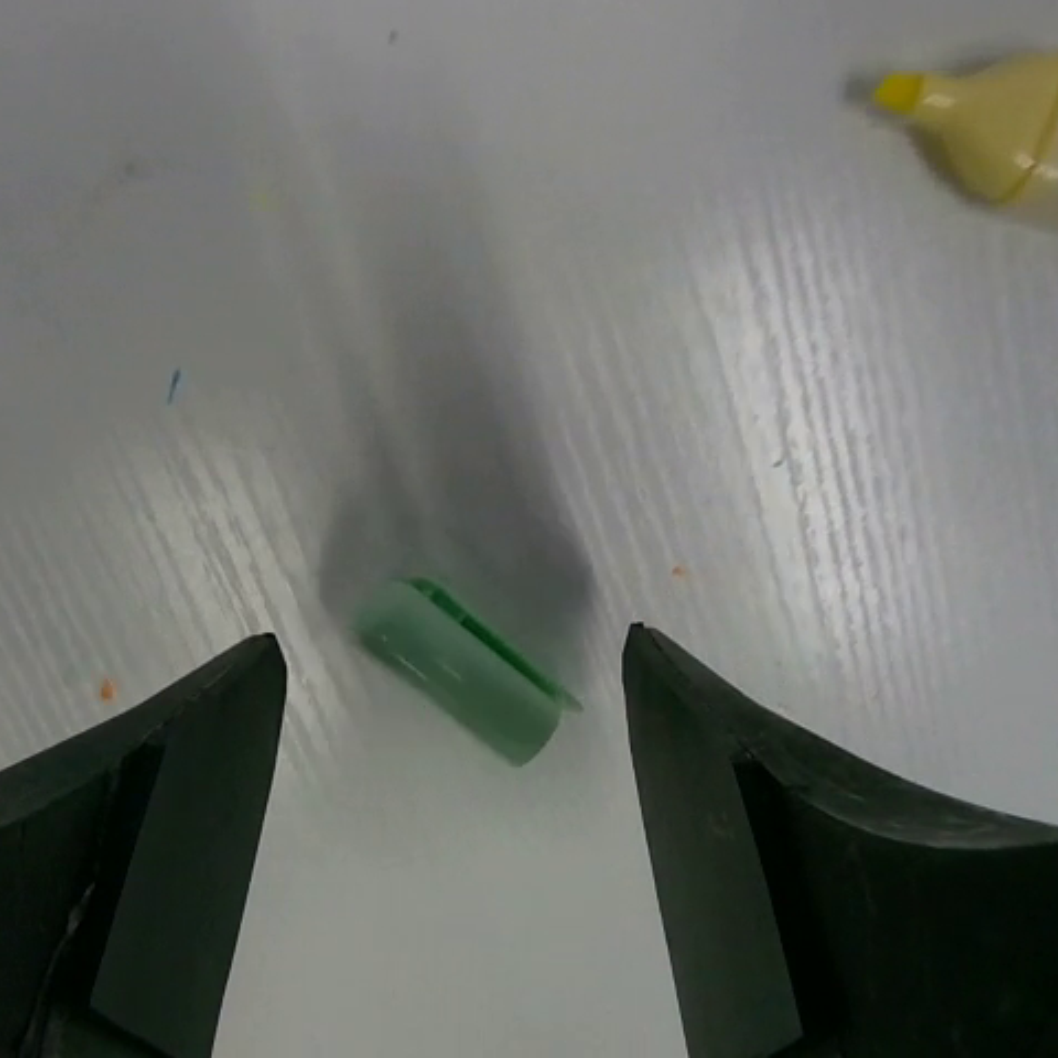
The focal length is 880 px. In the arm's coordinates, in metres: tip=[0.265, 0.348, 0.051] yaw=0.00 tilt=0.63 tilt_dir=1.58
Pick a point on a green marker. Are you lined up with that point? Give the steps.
Green marker: at (413, 622)
Going straight down, the gripper lands at: (453, 637)
Offset right in the picture ≈ -0.007 m
Offset up in the picture ≈ 0.003 m
Picture right, in the arm's axes = (cos(yaw), sin(yaw)) = (cos(0.00), sin(0.00)) = (1.000, 0.000)
Picture up, in the arm's axes = (-sin(yaw), cos(yaw)) = (0.000, 1.000)
Move = offset right × picture right + offset up × picture up = -0.007 × (1.000, 0.000) + 0.003 × (0.000, 1.000) = (-0.007, 0.003) m
Goal = tip + move = (0.265, 0.348) + (-0.007, 0.003) = (0.258, 0.351) m
Distance to move = √((-0.007)² + 0.003²) = 0.008 m
Lined up (within 0.02 m)? 0.008 < 0.02, so yes
